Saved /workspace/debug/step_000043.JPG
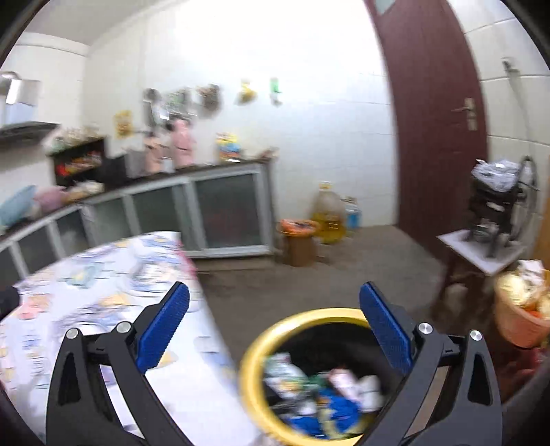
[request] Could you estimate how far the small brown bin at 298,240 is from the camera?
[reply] 138cm.
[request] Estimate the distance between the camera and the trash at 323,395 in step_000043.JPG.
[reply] 33cm.
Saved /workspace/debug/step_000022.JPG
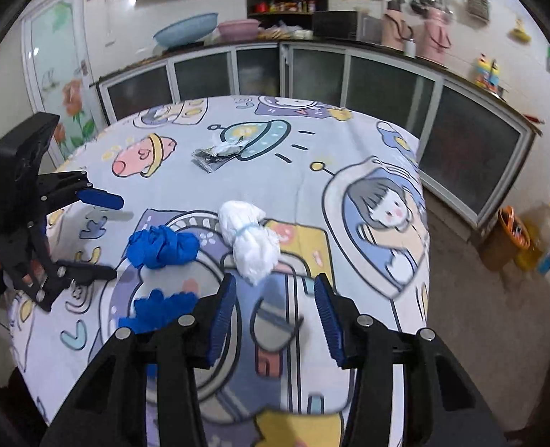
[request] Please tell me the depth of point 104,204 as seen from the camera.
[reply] 19cm.
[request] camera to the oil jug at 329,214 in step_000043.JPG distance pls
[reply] 167cm.
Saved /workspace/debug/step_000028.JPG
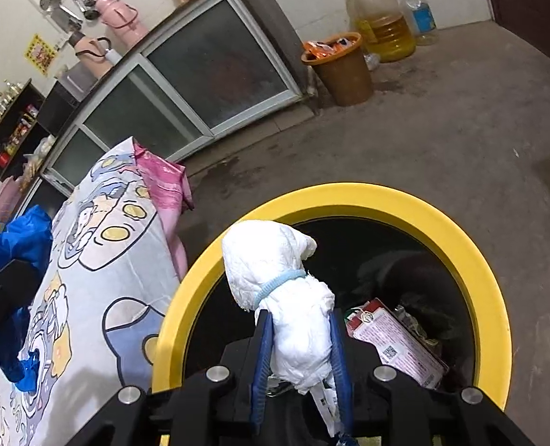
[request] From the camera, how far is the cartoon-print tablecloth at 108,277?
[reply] 32cm.
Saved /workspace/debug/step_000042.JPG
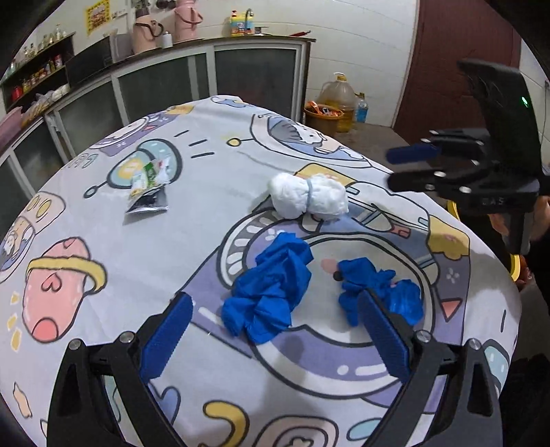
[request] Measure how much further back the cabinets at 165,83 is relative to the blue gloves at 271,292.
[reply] 67cm.
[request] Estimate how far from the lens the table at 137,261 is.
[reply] 17cm.
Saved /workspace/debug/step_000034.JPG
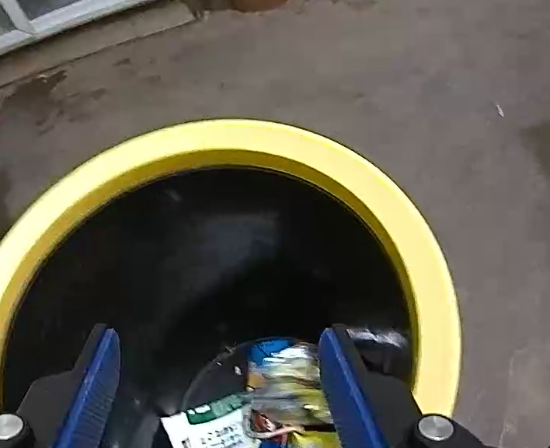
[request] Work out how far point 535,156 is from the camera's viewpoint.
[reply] 81cm.
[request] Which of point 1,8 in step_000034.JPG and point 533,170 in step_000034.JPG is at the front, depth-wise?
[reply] Point 533,170 in step_000034.JPG.
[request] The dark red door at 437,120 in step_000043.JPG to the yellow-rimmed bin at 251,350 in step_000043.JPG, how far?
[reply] 160cm.
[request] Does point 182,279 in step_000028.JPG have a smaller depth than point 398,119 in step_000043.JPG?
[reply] Yep.
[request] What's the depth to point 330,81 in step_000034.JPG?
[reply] 102cm.
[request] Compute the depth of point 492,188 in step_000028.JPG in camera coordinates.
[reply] 62cm.
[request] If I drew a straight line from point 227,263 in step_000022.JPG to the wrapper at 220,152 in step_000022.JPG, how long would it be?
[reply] 18cm.
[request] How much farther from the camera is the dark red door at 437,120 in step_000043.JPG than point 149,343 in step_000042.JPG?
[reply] 91cm.
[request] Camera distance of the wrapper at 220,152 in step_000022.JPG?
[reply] 32cm.
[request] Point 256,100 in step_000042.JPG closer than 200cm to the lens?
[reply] Yep.
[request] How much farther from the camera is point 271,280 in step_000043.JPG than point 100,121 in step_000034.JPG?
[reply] 21cm.
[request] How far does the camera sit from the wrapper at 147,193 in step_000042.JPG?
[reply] 20cm.
